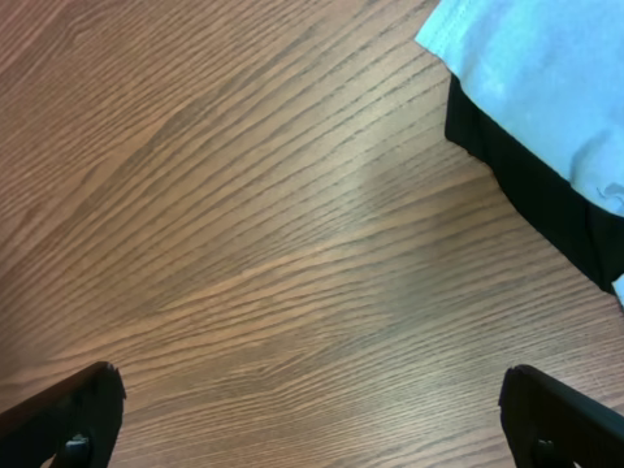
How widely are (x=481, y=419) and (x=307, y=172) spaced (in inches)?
8.00

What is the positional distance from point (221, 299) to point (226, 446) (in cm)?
13.3

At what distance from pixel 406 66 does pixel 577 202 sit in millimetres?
121

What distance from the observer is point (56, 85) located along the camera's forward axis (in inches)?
12.08

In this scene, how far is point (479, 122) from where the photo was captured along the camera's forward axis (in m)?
0.23

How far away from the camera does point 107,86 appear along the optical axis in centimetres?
29.6

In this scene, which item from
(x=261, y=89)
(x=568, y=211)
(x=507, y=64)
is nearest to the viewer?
(x=507, y=64)

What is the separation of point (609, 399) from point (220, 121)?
0.995ft

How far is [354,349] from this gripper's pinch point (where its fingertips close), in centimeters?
20.9

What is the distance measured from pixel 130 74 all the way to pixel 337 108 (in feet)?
0.48

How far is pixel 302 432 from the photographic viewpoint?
32.6 cm

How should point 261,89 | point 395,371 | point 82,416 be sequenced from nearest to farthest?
point 82,416 → point 261,89 → point 395,371

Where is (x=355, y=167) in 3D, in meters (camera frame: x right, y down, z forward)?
(0.027, -0.042, 0.265)

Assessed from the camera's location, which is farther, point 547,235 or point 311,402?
point 311,402

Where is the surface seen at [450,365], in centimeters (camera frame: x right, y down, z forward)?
(9.2, 8.8, 28.1)

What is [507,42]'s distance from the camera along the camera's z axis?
0.20 metres

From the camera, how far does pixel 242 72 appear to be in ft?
0.88

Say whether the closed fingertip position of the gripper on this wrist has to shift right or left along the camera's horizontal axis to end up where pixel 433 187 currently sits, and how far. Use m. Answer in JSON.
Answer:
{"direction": "right", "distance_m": 0.074}

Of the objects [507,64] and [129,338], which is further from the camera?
[129,338]

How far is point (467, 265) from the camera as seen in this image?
26.2cm

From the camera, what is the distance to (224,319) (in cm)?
31.9

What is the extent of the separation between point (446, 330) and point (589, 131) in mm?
142

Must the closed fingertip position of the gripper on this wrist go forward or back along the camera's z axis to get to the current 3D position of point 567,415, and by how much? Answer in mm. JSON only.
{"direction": "back", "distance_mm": 23}

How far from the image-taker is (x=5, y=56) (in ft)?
1.02

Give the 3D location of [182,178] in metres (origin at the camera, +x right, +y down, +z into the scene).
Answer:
(-0.092, -0.039, 0.299)

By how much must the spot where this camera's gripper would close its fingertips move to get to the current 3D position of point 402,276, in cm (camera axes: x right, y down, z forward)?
(5.9, -0.7, 18.0)

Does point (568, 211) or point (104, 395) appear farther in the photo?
point (568, 211)
